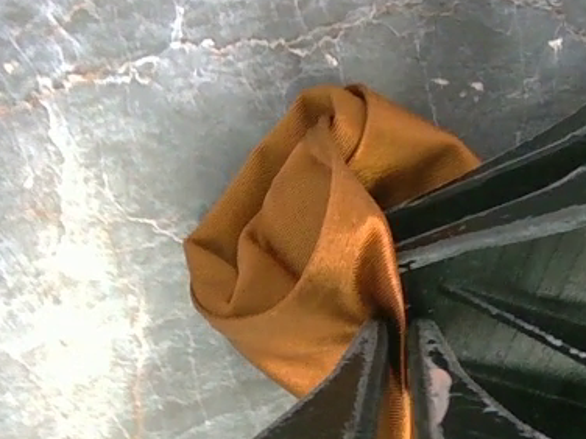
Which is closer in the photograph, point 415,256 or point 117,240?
point 415,256

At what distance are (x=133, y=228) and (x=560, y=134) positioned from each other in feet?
0.348

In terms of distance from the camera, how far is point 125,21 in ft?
0.558

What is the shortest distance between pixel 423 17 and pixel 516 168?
0.056 metres

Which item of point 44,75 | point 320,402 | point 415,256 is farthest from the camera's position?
point 44,75

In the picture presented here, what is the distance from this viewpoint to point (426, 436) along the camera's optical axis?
82mm

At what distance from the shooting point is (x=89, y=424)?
0.182 meters

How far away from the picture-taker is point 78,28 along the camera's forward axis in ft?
0.556

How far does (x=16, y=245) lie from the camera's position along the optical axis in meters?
0.174

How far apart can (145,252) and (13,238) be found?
0.030 metres

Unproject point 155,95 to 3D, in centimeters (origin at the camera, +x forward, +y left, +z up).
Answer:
(17.3, 3.2, 3.0)

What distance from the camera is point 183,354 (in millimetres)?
182

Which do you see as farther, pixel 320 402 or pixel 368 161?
pixel 368 161

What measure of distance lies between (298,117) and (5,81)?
6.7 centimetres

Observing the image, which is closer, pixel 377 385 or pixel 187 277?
pixel 377 385

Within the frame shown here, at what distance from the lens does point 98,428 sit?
18.2cm

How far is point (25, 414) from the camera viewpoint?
18.0cm

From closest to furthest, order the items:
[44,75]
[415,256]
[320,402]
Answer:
[320,402] < [415,256] < [44,75]

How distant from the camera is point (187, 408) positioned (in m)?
0.184

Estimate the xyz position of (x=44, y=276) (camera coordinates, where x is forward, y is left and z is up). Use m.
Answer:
(0.176, 0.059, -0.014)

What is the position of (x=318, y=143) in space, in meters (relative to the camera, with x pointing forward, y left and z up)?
(0.154, -0.006, 0.017)

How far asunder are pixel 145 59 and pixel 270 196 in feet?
0.154

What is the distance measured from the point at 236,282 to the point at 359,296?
0.034 meters
